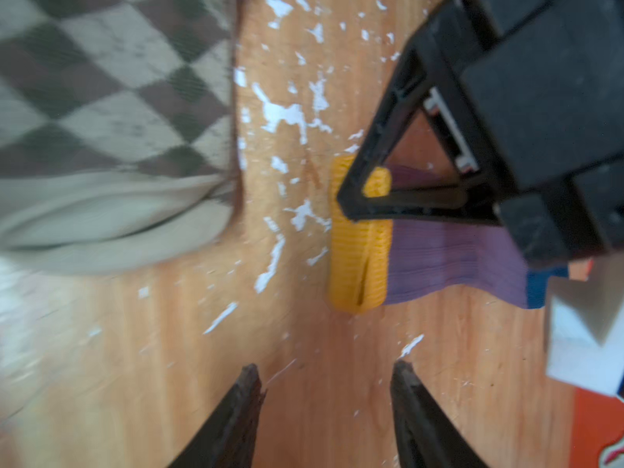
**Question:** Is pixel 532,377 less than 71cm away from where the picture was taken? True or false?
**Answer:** True

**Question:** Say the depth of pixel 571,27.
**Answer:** 0.037m

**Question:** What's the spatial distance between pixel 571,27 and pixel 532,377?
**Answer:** 0.453m

